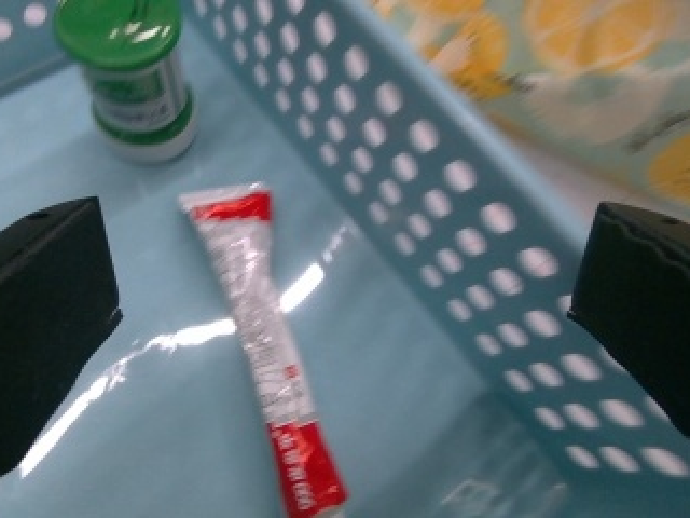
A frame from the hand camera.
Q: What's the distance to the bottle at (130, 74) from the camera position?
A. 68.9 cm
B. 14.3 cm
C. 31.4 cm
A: B. 14.3 cm
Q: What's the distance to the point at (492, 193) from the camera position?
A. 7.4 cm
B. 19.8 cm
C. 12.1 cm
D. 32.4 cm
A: C. 12.1 cm
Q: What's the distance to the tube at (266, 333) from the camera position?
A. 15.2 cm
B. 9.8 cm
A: A. 15.2 cm
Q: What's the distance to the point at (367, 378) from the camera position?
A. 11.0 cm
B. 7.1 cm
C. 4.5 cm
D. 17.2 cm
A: D. 17.2 cm
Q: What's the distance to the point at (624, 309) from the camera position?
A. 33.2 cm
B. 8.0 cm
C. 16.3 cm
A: B. 8.0 cm
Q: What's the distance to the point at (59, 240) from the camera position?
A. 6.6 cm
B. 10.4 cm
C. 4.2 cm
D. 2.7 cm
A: A. 6.6 cm
